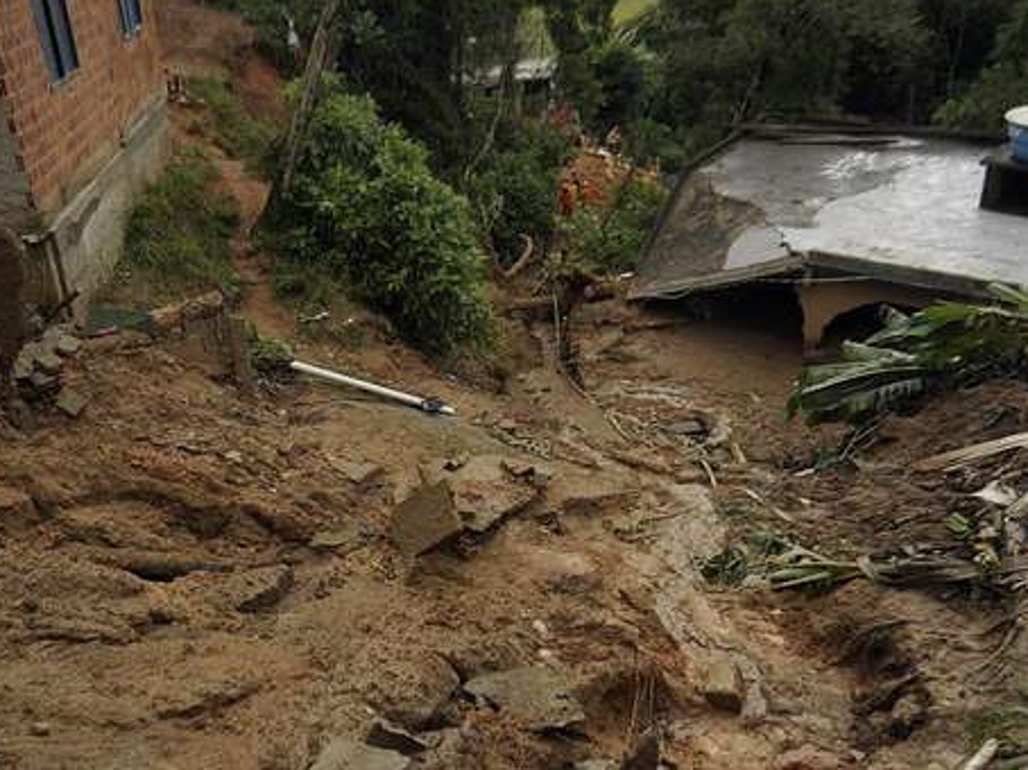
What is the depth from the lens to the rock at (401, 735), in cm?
395.3
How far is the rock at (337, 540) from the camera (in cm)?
600.4
